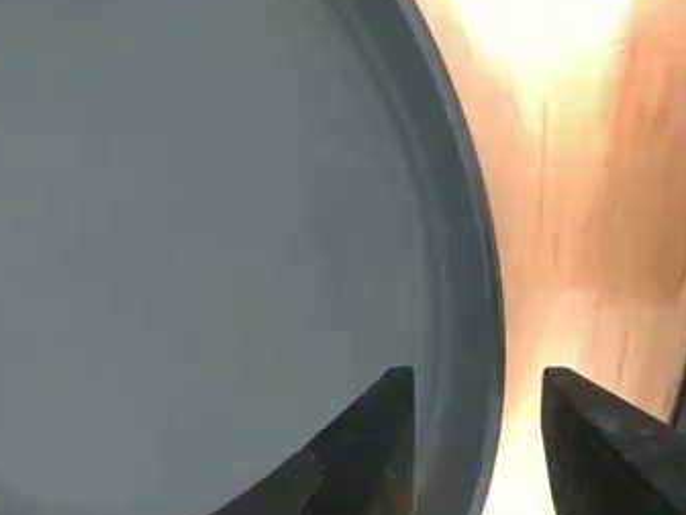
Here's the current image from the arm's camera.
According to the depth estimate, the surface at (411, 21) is 13.0 cm from the camera.
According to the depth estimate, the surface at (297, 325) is 15.7 cm from the camera.
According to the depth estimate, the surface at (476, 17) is 13.4 cm from the camera.
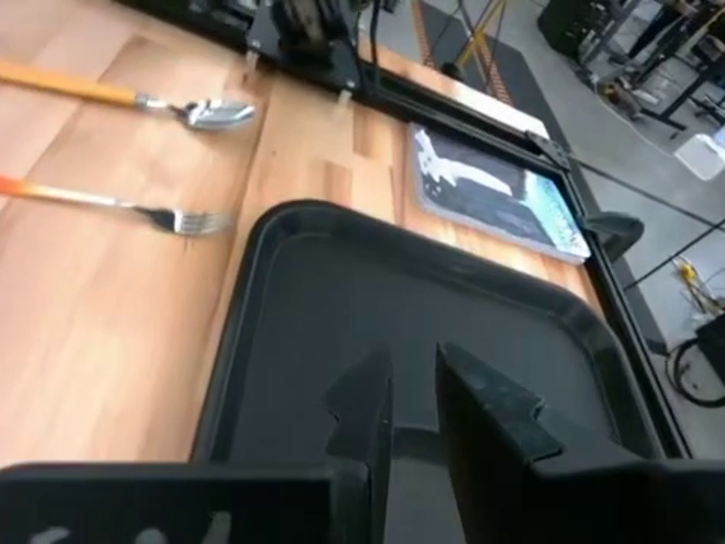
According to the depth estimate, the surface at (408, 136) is 57.2 cm from the camera.
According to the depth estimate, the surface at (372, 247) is 42.1 cm from the camera.
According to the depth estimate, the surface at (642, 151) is 364.5 cm from the camera.
